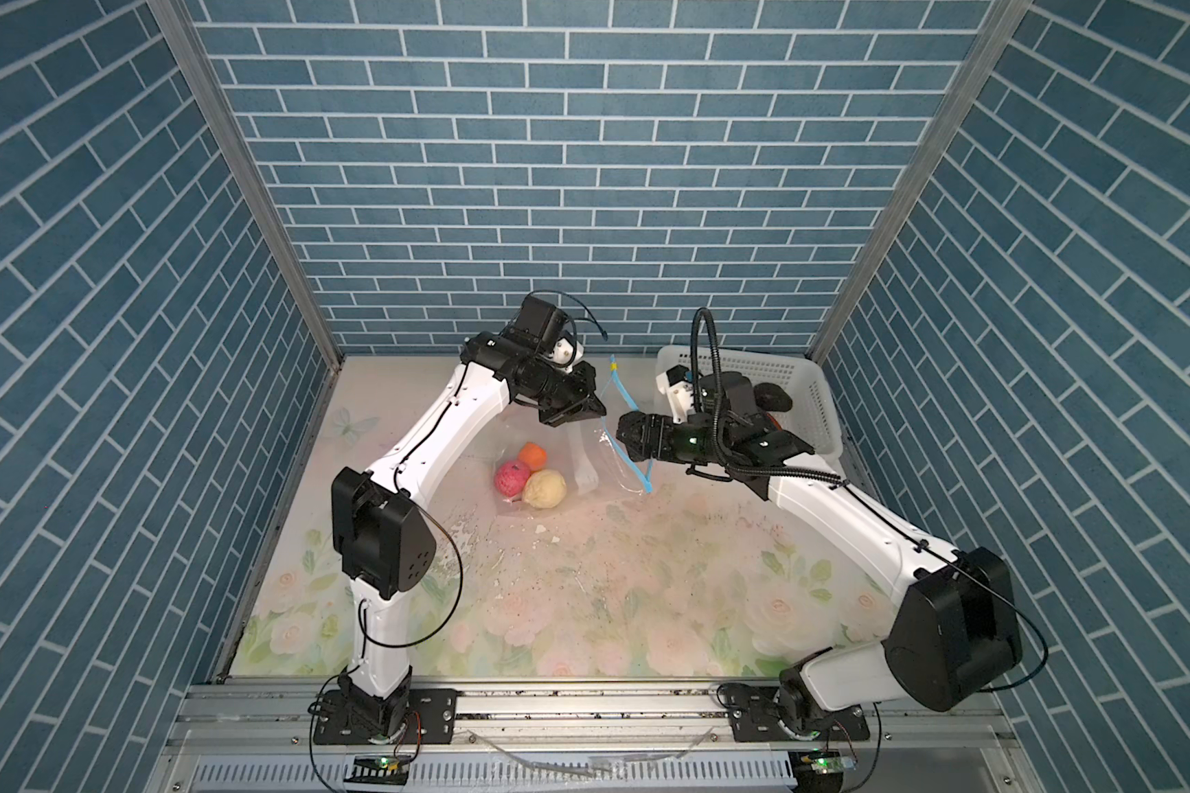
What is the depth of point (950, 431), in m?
0.851
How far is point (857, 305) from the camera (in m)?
1.118
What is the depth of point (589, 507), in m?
0.973
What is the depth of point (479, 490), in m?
1.000
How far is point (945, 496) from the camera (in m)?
0.864
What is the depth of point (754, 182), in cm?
93.3
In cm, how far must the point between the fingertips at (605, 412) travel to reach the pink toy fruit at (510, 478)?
24.7
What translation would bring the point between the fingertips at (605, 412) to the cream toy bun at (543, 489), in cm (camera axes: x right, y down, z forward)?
-10.3, 14.6, 12.7
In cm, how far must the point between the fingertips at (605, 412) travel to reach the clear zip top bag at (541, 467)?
21.2
